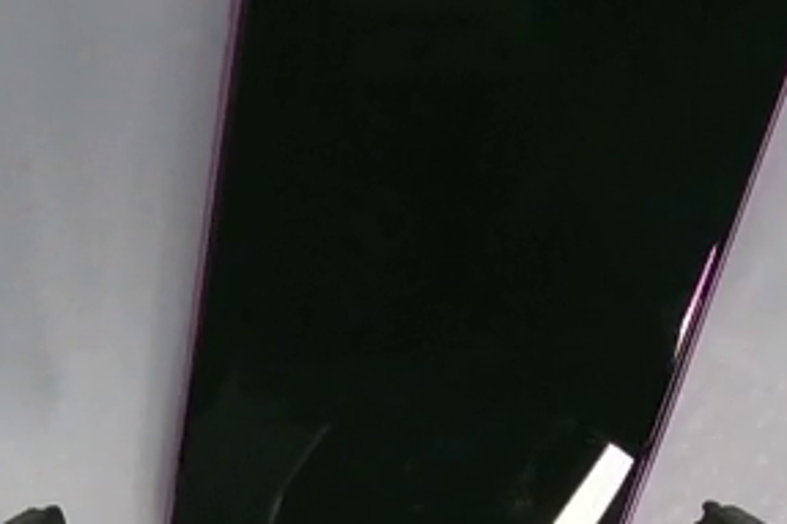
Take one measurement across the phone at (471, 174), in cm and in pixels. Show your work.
Real size ~ 7.2 cm
Endpoints: (221, 138), (736, 213)
Size in pixels = sqrt((736 - 221)**2 + (213 - 138)**2) = 520 px
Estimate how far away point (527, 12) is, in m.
0.136
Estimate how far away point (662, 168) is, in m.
0.145
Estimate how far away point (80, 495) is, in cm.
17.0
